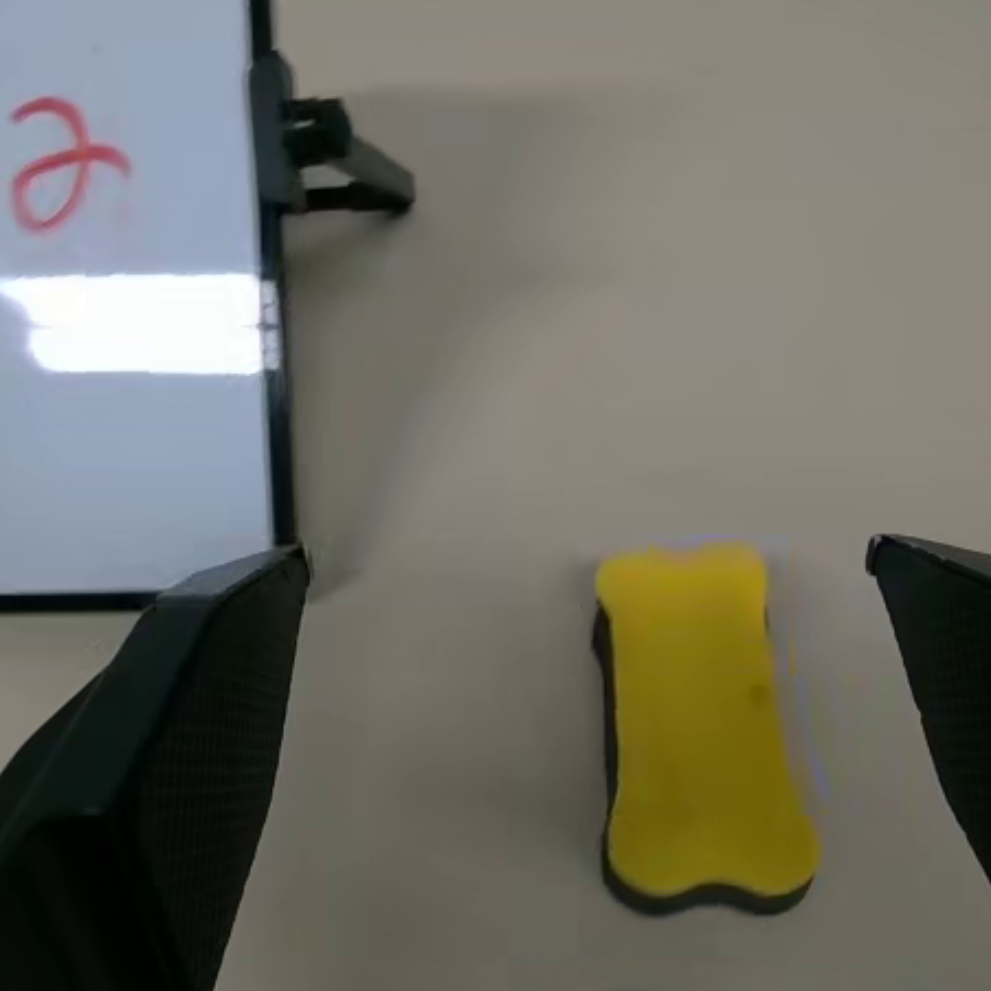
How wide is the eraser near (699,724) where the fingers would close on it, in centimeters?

~4 cm

